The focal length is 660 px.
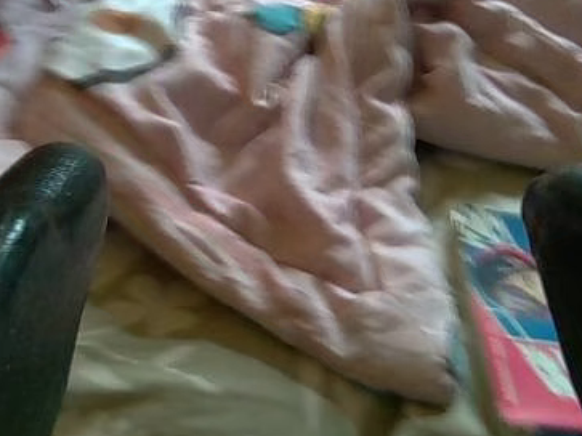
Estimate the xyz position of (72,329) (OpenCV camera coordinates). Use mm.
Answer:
(-31, 16, 92)

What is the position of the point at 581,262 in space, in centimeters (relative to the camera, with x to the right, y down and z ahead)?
(3.8, 0.6, 8.6)

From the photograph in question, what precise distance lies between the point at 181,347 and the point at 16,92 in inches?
7.94

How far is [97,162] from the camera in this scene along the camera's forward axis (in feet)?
0.320

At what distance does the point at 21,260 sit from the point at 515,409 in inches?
12.13

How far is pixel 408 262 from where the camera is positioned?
0.374m

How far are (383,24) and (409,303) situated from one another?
0.200 meters

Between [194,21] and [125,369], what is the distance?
24.4 cm

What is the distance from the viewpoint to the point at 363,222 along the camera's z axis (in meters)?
0.397

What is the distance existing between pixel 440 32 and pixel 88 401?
336mm

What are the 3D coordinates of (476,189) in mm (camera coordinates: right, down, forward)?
(135, -21, 465)

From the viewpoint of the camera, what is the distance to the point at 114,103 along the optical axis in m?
0.372

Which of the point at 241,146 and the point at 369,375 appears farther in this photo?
the point at 241,146

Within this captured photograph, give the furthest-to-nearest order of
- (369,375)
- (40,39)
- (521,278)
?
(40,39) → (521,278) → (369,375)

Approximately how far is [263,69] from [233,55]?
0.025 metres

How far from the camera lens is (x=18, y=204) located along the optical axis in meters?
0.075

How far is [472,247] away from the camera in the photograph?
399 millimetres

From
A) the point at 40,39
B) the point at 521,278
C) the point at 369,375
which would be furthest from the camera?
the point at 40,39

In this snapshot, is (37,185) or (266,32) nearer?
(37,185)

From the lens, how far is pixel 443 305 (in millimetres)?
364

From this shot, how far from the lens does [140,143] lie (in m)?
0.373

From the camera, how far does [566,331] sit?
93mm

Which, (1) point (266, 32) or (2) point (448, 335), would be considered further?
(1) point (266, 32)
